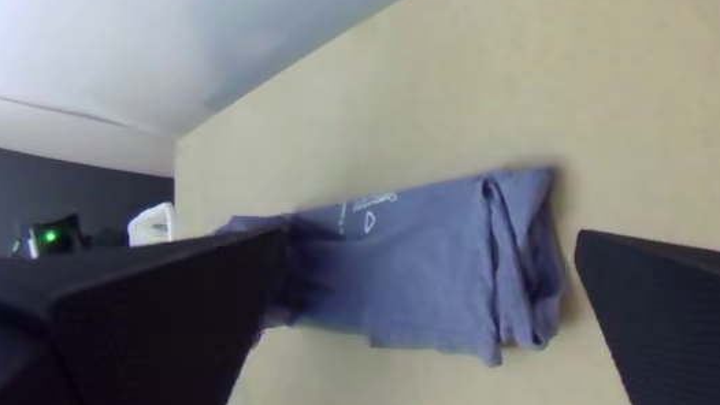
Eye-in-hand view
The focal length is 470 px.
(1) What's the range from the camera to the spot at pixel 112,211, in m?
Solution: It's about 1.700 m away.
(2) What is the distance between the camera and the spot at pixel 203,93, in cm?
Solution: 103.3 cm, roughly.
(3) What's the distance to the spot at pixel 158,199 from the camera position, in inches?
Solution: 72.7 in or so.
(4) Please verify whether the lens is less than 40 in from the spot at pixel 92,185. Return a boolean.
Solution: false
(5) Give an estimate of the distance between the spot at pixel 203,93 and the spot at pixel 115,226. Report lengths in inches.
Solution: Close to 38.3 in.
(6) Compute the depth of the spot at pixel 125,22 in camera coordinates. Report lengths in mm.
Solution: 705 mm from the camera.
